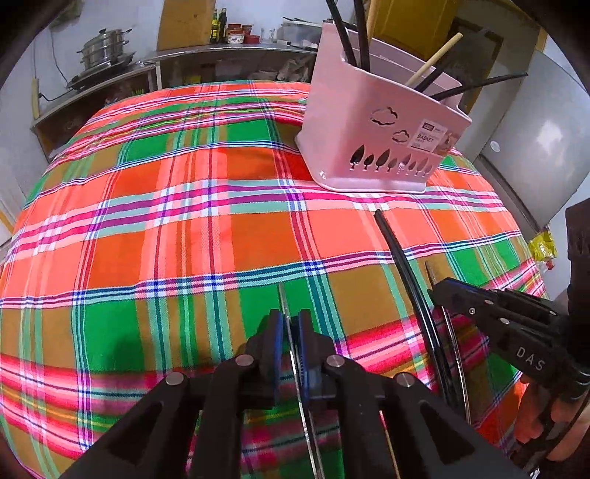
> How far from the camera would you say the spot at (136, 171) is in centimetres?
16.3
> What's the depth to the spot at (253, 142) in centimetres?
20.1
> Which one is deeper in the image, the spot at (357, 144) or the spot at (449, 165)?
spot at (449, 165)
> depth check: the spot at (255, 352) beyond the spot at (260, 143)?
No
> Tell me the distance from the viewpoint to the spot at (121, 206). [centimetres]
14.2
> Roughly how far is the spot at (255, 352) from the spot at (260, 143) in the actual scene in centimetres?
19.1
